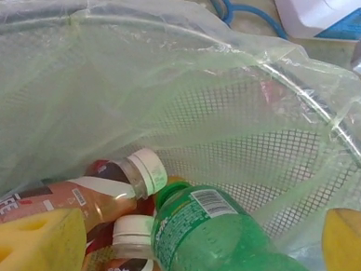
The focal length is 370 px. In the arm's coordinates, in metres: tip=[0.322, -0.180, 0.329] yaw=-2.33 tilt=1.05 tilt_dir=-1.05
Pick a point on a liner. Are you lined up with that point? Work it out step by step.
Liner: at (209, 80)
Going straight down, the gripper lands at: (55, 253)
Error right in the image ~ 0.024 m
Error up in the image ~ 0.064 m
Image right, in the arm's axes = (cos(yaw), sin(yaw)) = (cos(-2.33), sin(-2.33)) = (-0.688, -0.725)
Image up, in the arm's axes = (-sin(yaw), cos(yaw)) = (0.725, -0.688)
Move = error right * image right + error up * image up = 0.024 * (-0.688, -0.725) + 0.064 * (0.725, -0.688) = (0.030, -0.061) m
New position = tip + move = (0.322, -0.180) + (0.030, -0.061) = (0.352, -0.241) m
Length of the move = sqrt(0.030**2 + (-0.061)**2) = 0.068 m
Lined up (within 0.02 m)? 0.068 >= 0.02, so no
